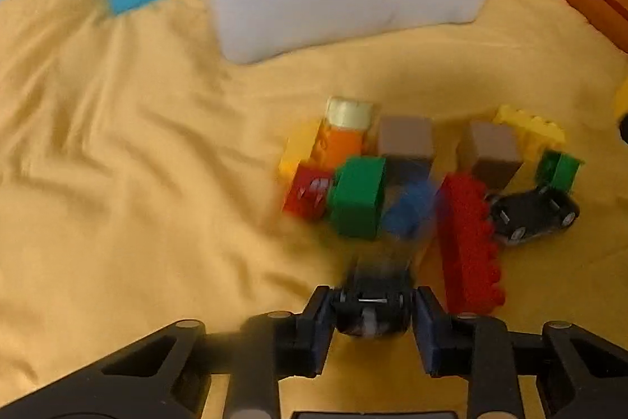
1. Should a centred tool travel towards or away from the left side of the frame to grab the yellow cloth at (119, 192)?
towards
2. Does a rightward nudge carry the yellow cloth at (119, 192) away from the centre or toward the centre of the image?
toward the centre
